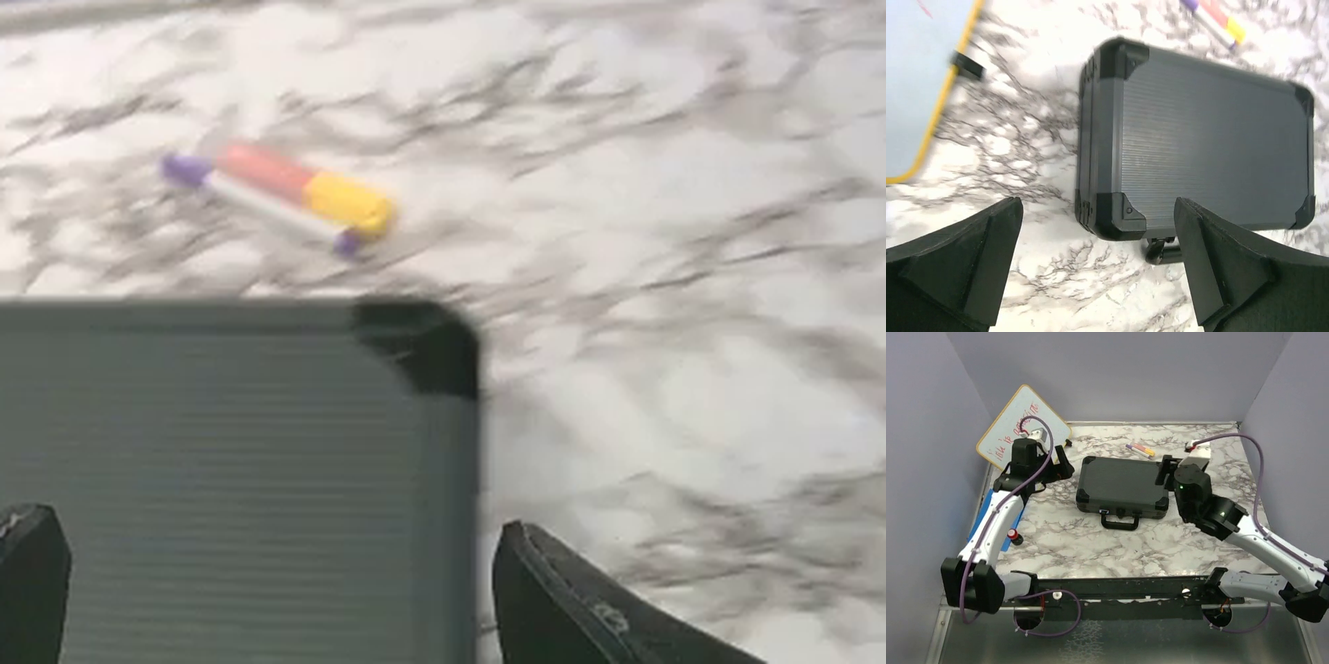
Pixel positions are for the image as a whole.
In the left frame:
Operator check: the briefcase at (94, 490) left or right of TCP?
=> The briefcase at (94, 490)? left.
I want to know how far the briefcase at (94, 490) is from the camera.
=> The briefcase at (94, 490) sits about 387 millimetres away.
